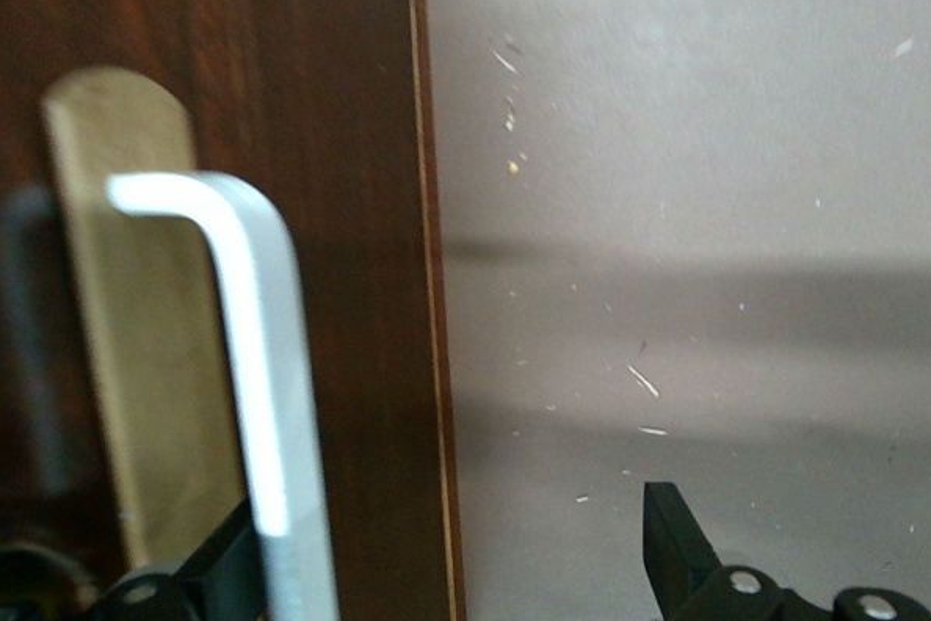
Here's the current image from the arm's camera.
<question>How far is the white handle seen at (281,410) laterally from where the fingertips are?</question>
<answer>left by 1.3 in</answer>
